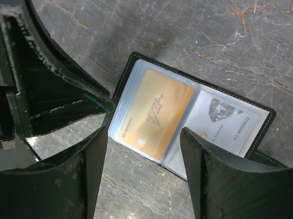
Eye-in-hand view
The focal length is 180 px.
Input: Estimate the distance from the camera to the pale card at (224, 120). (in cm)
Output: 17 centimeters
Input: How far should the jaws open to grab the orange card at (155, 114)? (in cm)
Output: 5 centimeters
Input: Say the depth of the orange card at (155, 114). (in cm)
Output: 19 centimeters
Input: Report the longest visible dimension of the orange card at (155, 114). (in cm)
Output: 9 centimeters
